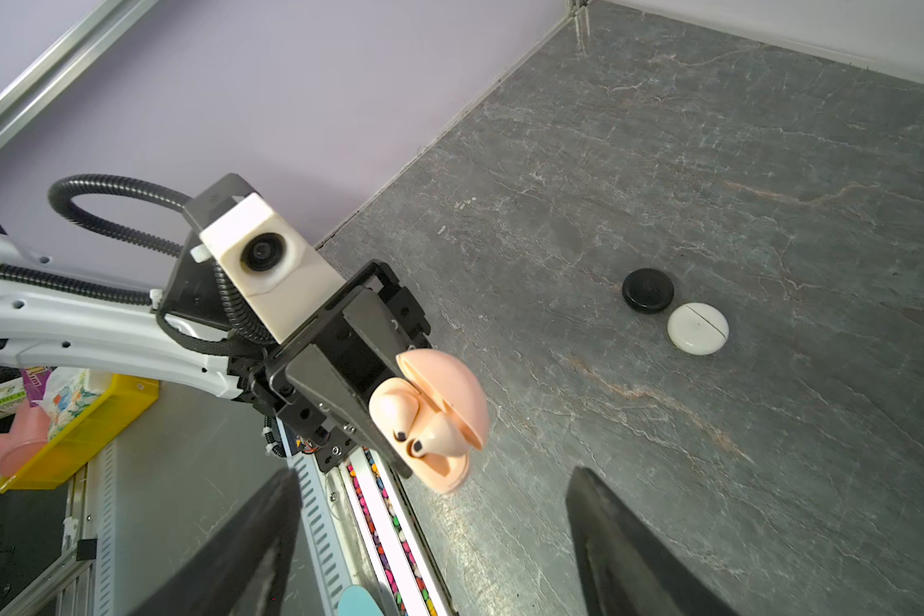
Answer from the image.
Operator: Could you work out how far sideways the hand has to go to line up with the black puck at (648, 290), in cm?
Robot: right 23.7
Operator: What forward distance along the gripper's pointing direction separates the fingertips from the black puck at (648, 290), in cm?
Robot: 29.4
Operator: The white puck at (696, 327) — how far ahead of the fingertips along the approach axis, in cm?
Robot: 24.7
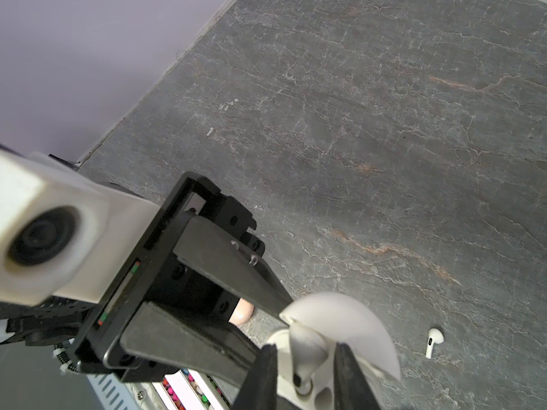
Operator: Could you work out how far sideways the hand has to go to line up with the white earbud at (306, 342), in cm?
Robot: right 0.1
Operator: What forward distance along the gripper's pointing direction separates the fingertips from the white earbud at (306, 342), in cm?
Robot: 0.5
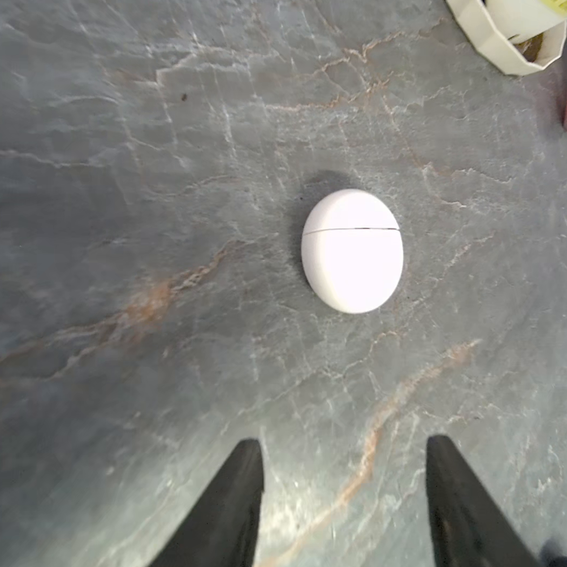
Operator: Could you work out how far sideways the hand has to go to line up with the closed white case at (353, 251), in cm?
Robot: right 0.8
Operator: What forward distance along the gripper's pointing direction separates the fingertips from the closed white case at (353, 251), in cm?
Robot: 7.0
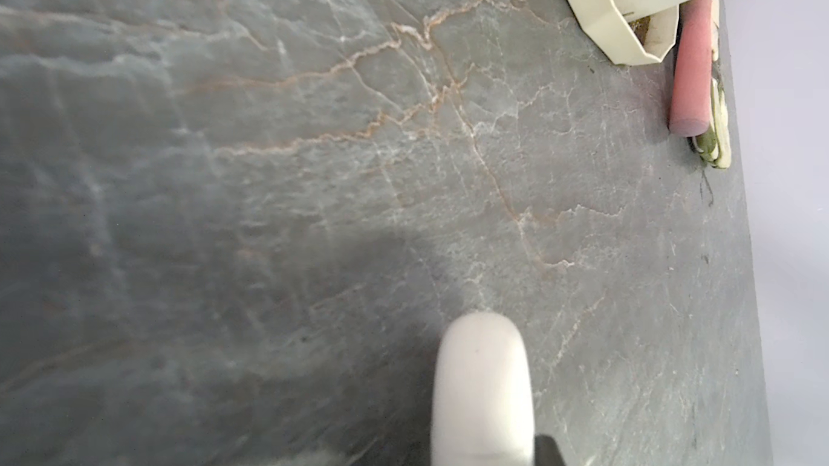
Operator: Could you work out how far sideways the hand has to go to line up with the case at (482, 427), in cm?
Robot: right 0.2
